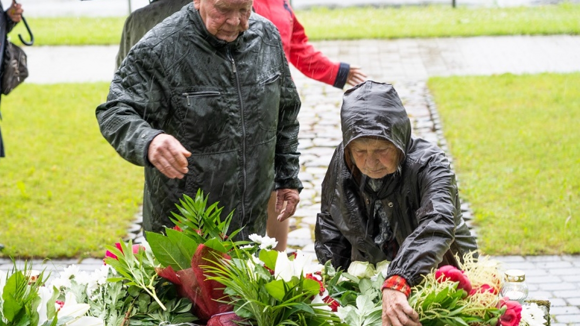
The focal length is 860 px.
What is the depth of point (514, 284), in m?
3.385
